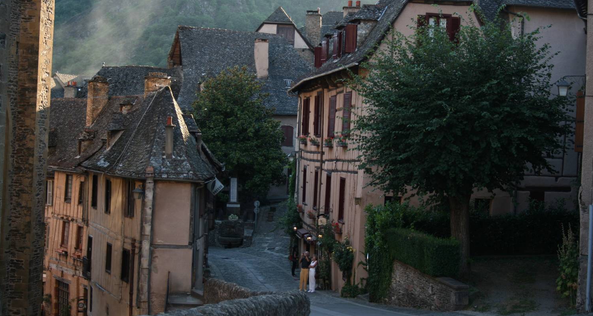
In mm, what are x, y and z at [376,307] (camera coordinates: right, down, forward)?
(2173, 4076, 19796)

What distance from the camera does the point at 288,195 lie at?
51.3 metres

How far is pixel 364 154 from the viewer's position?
19.8m

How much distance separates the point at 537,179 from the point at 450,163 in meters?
7.57

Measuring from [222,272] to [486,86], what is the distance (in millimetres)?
15924

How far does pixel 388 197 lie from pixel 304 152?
8.76m

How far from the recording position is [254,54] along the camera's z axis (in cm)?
5472

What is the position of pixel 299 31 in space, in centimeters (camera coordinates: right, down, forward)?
(29, -1138, 6550)

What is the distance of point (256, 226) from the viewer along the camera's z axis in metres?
44.5

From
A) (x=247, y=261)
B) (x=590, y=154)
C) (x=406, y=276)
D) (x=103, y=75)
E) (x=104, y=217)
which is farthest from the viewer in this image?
(x=103, y=75)

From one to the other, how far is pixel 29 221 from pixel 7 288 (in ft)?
7.07

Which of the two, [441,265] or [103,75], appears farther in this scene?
[103,75]

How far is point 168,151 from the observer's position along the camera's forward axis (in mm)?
22436

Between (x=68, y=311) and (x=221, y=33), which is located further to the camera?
(x=221, y=33)

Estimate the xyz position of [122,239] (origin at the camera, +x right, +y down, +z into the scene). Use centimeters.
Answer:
(-556, 261, 2319)

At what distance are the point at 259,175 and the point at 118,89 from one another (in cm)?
1583

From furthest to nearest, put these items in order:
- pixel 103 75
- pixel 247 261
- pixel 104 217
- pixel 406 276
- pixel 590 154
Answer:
1. pixel 103 75
2. pixel 247 261
3. pixel 104 217
4. pixel 406 276
5. pixel 590 154

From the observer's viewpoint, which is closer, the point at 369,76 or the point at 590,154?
the point at 590,154

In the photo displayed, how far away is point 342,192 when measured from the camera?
25.3m

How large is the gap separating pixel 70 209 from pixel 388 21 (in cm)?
1585

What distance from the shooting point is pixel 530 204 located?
22.8 m

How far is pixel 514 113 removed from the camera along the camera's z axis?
17486 mm

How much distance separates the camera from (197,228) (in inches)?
937
